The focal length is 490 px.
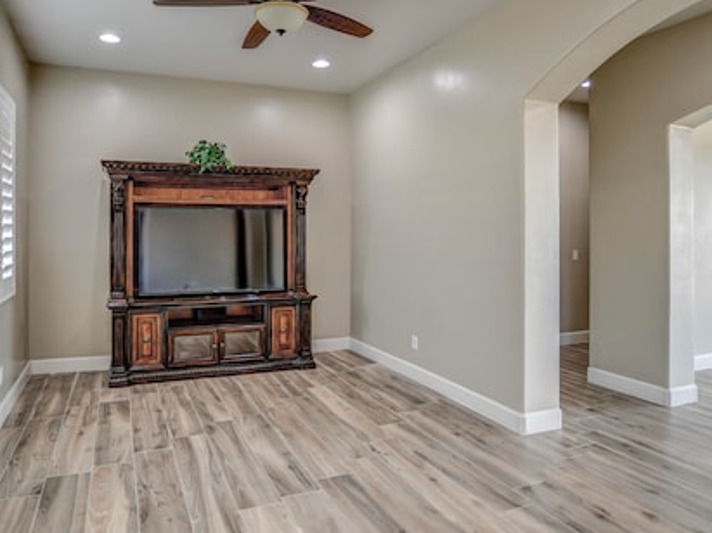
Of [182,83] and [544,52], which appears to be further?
[182,83]

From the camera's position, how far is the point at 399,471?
9.53 ft

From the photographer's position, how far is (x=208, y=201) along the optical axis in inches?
183

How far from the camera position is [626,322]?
14.8 feet

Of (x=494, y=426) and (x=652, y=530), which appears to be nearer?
(x=652, y=530)

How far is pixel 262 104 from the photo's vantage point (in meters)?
5.15

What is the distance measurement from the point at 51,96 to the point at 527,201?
4.30 meters

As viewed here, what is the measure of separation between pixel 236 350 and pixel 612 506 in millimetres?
3169

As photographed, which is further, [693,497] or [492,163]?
[492,163]

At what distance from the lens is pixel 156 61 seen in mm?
4192

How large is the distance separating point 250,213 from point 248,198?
0.53ft

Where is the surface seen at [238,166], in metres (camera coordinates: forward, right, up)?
(4.71, -1.19, 1.00)

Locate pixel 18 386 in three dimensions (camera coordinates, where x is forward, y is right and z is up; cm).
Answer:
(373, -275, -98)

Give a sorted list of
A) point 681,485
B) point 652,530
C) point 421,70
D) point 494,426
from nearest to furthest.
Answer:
1. point 652,530
2. point 681,485
3. point 494,426
4. point 421,70

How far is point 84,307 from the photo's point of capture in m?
4.51

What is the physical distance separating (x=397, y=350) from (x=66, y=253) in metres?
3.32

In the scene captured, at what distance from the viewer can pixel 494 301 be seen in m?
3.69

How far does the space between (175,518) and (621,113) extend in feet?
14.9

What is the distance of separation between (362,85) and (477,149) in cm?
202

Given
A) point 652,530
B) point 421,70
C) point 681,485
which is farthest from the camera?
point 421,70

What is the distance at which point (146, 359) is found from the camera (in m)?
4.30

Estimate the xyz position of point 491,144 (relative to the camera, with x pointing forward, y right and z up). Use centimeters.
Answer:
(363, 96, 90)

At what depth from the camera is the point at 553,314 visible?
3596mm
